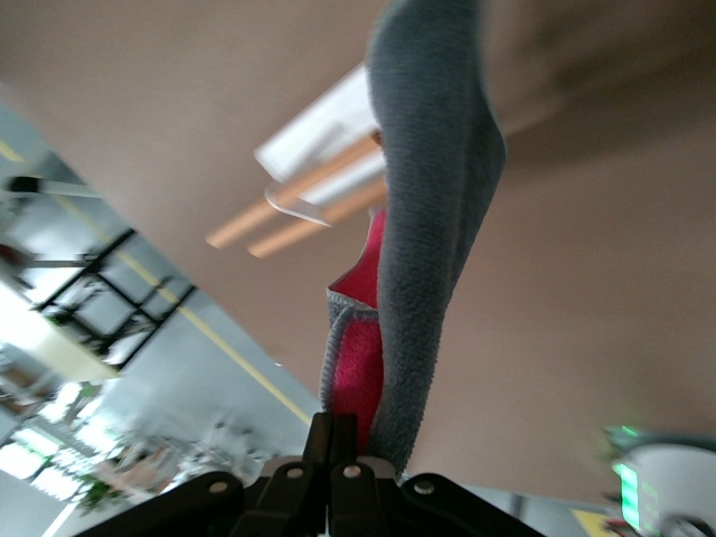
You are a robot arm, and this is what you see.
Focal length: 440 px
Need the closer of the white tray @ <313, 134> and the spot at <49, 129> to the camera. The white tray @ <313, 134>
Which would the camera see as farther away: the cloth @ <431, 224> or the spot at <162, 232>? The spot at <162, 232>
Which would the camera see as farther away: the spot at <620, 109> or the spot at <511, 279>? The spot at <511, 279>
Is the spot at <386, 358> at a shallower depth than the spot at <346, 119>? Yes
